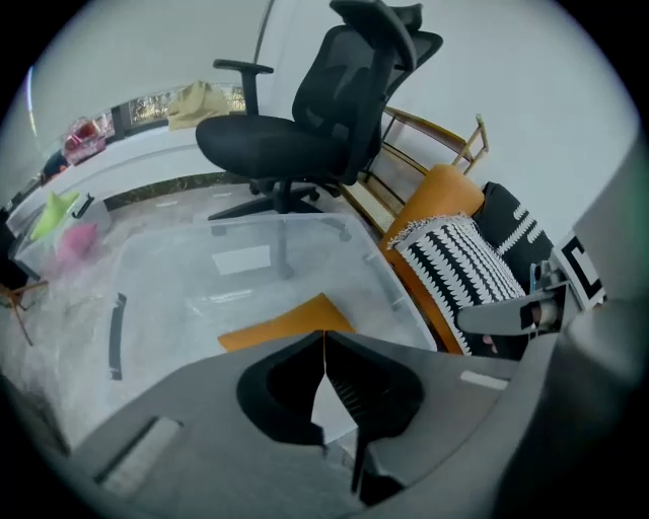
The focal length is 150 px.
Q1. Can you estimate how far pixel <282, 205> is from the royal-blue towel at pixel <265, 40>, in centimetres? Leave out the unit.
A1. not visible

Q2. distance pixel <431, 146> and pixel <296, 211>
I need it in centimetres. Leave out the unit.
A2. 93.1

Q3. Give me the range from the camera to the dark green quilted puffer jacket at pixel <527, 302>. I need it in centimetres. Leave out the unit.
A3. not visible

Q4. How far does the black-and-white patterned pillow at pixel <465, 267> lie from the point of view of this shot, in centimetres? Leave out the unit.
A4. 31.4

